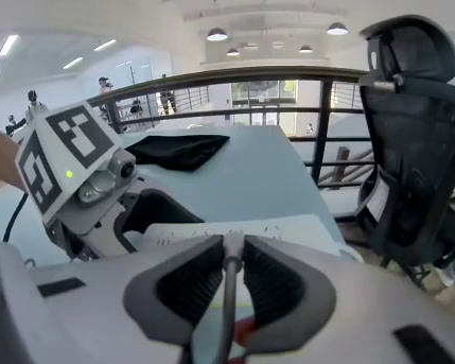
How far away from the viewer does the strip at pixel (265, 229) sit? In m, please. Answer in JSON. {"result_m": 0.2}
distance camera pixel (268, 62)
In m, please. Answer in JSON. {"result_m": 4.7}
Quick one: depth of pixel (333, 24)? In m, please. Answer in JSON. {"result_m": 2.1}
i need the depth for pixel (306, 219)
In m, please. Answer in JSON. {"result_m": 0.2}
Range to pixel (227, 15)? In m, please. Answer in JSON. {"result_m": 3.4}
Find the depth of pixel (137, 57). In m, please. Answer in JSON. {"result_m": 3.9}
Estimate the camera's range to pixel (143, 142). In m, please. Answer in JSON. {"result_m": 0.6}
How far away does pixel (130, 62) sit from the point where this was shot? In m, please. Answer in JSON. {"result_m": 4.0}
